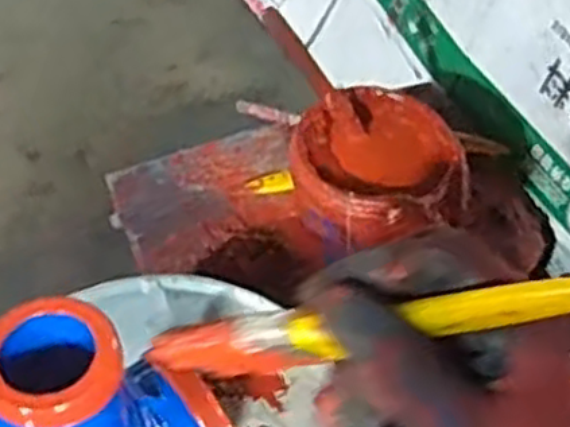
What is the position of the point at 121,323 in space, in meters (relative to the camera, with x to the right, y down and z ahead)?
(-0.118, 0.083, 0.669)

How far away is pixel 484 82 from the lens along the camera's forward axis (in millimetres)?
999

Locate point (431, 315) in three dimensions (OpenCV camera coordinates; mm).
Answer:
(48, 34, 289)

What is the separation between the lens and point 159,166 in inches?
38.34

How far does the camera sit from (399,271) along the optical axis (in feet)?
0.991

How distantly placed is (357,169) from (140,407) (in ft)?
1.479

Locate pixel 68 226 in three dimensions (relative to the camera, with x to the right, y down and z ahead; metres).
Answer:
(-0.261, 0.020, 1.124)

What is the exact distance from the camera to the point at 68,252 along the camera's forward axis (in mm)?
1100

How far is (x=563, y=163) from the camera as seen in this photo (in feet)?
3.030

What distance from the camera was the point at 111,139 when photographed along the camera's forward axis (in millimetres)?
1223

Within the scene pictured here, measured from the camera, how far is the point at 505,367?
0.293 meters

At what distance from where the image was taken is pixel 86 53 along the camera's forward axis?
135.5cm

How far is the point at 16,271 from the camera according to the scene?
109.8 cm
